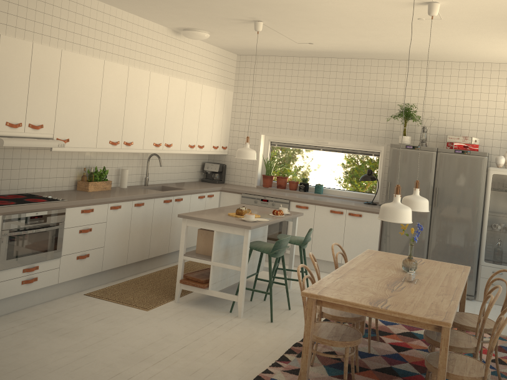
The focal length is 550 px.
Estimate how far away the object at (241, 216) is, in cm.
566.2
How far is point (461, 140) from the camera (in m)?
6.80
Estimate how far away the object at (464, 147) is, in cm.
684.0
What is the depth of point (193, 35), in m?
6.72
